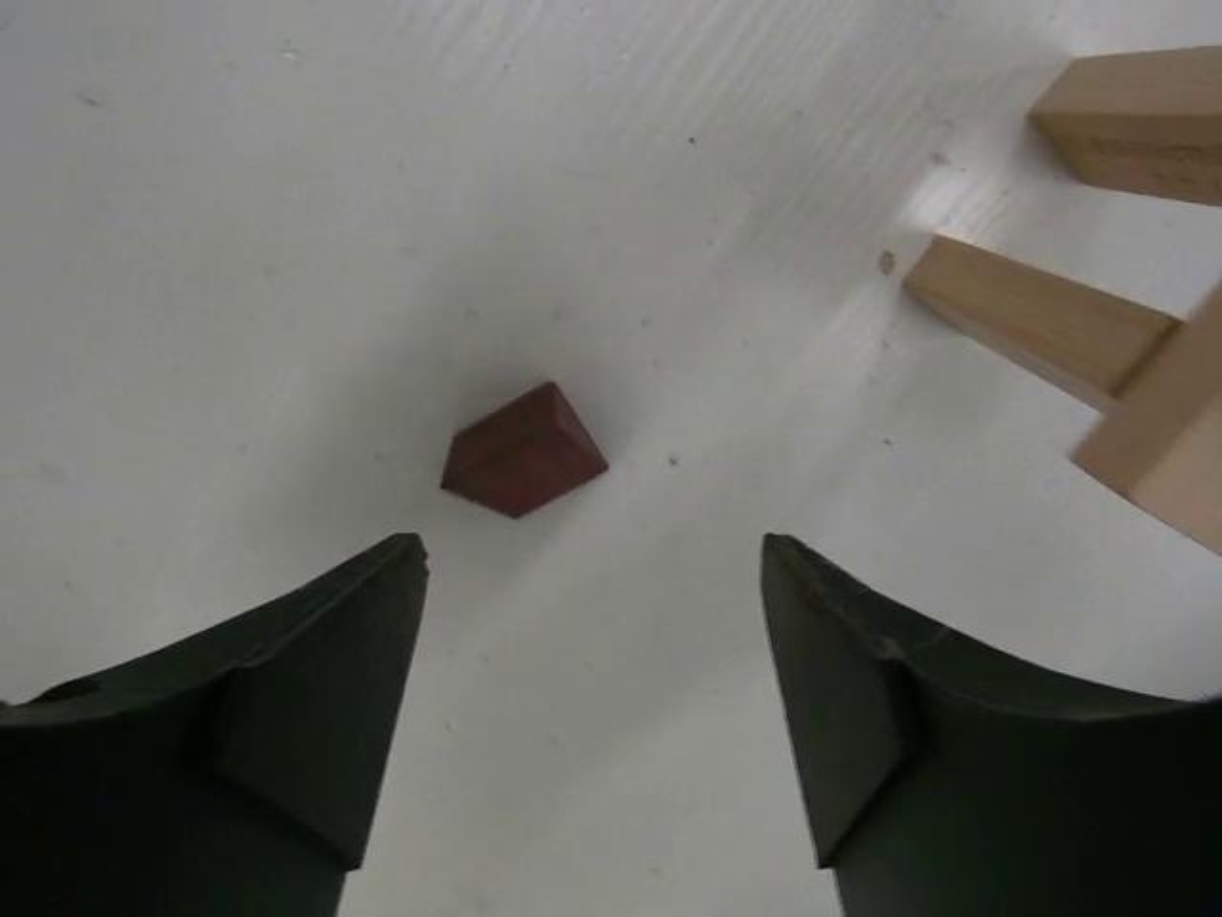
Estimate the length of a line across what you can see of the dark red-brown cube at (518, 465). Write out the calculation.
Physical size ≈ 2.7 cm
Endpoints: (489, 413), (541, 504)
Size in pixels = √((541 - 489)² + (504 - 413)²) = 105 px
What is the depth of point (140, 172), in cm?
15.4
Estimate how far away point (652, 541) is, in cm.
20.5
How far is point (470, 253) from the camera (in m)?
0.167
